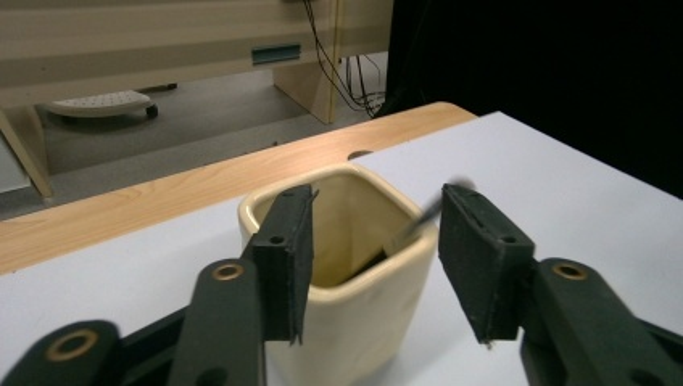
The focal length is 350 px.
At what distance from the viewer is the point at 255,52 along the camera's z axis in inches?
53.08

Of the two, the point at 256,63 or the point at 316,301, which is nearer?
the point at 316,301

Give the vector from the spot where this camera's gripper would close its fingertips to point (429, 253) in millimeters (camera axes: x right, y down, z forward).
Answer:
(31, 21, 50)

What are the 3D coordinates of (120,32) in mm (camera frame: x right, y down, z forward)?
(-687, -498, 1074)

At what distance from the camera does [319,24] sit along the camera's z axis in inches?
55.70

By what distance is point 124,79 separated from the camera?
3.791 ft

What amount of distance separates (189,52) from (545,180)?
3.989ft

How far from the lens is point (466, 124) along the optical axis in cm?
49.9

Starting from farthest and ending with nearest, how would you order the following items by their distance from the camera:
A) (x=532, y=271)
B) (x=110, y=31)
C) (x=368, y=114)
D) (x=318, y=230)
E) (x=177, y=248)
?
1. (x=368, y=114)
2. (x=110, y=31)
3. (x=177, y=248)
4. (x=318, y=230)
5. (x=532, y=271)

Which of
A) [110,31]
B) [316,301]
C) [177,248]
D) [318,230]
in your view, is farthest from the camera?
[110,31]

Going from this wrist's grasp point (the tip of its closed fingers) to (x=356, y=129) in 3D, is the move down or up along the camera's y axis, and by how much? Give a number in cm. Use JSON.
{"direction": "up", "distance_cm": 10.0}

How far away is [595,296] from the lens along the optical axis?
0.06m

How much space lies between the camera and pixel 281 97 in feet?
6.42

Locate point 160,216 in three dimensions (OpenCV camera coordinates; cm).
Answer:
(-17.8, 2.3, 34.1)

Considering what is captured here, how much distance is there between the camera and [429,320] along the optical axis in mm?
251

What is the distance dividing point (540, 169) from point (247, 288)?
439 millimetres

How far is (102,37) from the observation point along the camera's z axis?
1.06 m

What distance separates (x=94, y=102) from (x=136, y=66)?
537 mm

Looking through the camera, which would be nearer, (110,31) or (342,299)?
(342,299)

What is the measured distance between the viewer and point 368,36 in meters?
1.57

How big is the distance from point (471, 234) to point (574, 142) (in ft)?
3.82

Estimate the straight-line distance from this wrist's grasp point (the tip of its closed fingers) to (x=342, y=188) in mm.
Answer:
101

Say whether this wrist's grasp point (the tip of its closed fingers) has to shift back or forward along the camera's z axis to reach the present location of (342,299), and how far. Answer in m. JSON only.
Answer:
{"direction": "forward", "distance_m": 0.023}

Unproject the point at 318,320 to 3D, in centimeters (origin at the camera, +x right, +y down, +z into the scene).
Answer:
(-1.0, 5.2, 14.3)

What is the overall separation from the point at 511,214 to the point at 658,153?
79.1 cm

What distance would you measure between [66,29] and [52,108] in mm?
662
